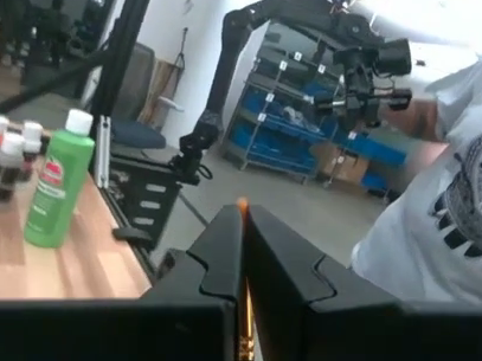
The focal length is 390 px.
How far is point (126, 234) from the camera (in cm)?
55.1
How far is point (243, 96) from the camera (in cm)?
529.9
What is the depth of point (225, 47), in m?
0.874
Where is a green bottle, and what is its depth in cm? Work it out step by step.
Location: (60, 179)
Opposite edges: (42, 245), (82, 111)
Size in pixels = √((82 − 42)² + (245 − 111)²) = 140 px
Physical size ≈ 16.6 cm
Distance from the camera = focal length × physical size / size in pixels = 390 × 16.6 / 140 = 46.2 cm
